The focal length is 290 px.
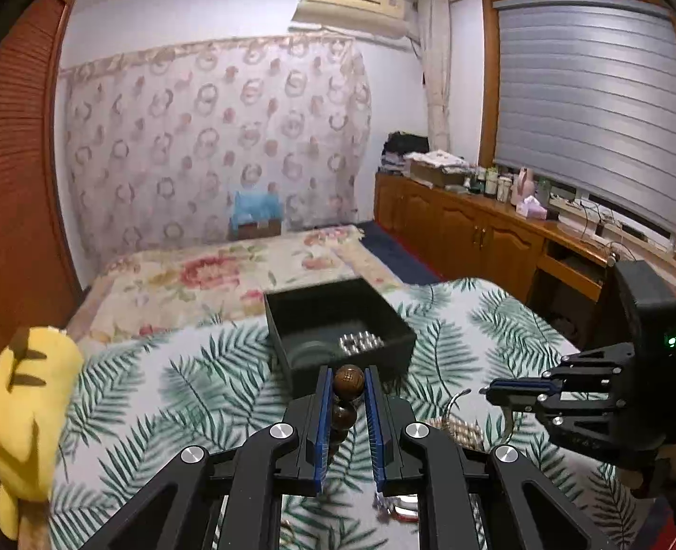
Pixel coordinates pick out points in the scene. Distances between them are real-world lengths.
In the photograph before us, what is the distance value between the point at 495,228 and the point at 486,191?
47.9 cm

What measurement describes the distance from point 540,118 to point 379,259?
1.409 metres

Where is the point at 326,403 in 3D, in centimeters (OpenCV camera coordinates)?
(-0.4, 4.3, 9.1)

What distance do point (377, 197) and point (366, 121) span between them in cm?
64.7

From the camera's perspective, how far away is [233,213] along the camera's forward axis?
2.010 metres

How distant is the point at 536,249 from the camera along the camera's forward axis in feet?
3.710

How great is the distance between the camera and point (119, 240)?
168.4 centimetres

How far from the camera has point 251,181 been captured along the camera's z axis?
6.526 ft

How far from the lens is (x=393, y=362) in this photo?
27.5 cm

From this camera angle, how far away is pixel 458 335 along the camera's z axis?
1.170 ft

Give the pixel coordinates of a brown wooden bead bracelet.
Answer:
(348, 383)

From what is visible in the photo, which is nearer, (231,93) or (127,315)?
(127,315)

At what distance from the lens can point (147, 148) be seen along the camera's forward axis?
1538 millimetres

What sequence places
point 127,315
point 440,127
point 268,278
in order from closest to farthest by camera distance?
point 127,315 < point 268,278 < point 440,127

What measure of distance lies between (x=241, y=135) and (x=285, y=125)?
0.319 metres

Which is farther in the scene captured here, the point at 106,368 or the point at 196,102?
the point at 196,102

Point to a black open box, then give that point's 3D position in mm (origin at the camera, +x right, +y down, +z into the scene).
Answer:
(340, 331), at (3, 70, 361)

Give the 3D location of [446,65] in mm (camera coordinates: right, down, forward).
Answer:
(808, -1656, 1716)

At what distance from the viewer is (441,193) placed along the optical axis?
1.681 meters

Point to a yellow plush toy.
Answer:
[23,406]
